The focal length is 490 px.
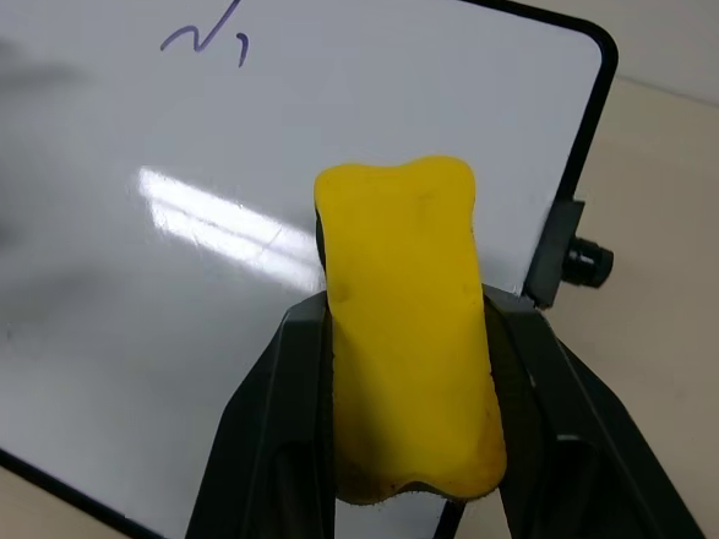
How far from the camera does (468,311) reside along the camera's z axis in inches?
3.59

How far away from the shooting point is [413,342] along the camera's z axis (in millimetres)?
88

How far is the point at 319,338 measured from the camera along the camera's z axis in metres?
0.079

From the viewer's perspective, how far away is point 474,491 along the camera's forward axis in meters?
0.078

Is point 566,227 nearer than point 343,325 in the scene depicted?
No

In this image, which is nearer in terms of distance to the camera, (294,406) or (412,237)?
(294,406)

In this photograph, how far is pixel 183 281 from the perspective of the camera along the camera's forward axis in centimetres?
13.0

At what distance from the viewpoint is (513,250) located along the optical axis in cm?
13.5

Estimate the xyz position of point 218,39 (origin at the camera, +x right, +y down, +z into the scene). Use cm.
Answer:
(-4.7, -7.7, 15.9)

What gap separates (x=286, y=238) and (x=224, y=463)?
0.080m

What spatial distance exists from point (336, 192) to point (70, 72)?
0.118 m

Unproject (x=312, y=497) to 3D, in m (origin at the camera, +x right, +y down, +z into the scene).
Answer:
(-0.006, 0.031, 0.065)

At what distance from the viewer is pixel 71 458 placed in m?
0.114

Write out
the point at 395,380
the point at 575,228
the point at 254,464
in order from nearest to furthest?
the point at 254,464
the point at 395,380
the point at 575,228

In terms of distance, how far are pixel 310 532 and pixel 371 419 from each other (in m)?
0.021

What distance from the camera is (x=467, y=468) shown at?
7.9 cm

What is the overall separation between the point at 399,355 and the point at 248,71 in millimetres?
113

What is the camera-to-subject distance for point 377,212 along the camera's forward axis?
0.333 ft

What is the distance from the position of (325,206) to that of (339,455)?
0.050 meters

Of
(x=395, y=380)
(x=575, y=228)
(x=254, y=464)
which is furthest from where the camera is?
(x=575, y=228)

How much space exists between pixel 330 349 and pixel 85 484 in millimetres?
75

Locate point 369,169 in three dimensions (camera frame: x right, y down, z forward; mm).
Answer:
(2, -22, 108)
